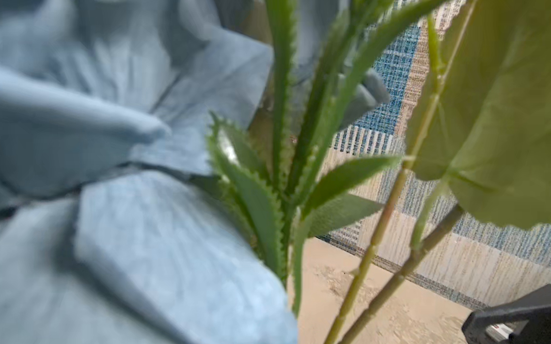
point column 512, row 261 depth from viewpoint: 59.4 cm
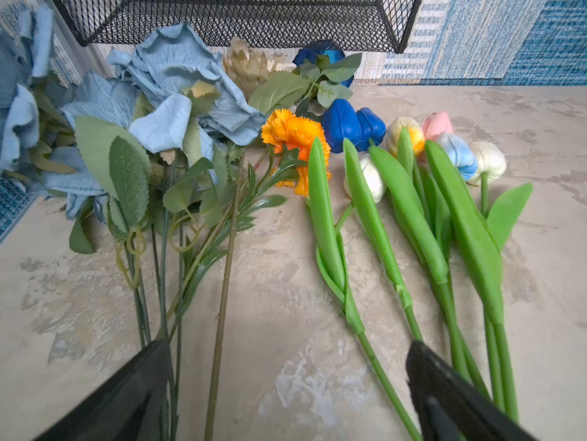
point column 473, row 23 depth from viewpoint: 34.7 cm
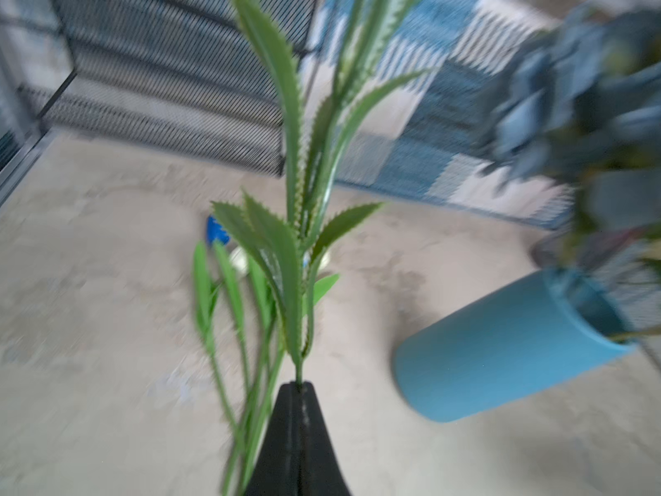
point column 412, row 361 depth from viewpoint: 36.2 cm
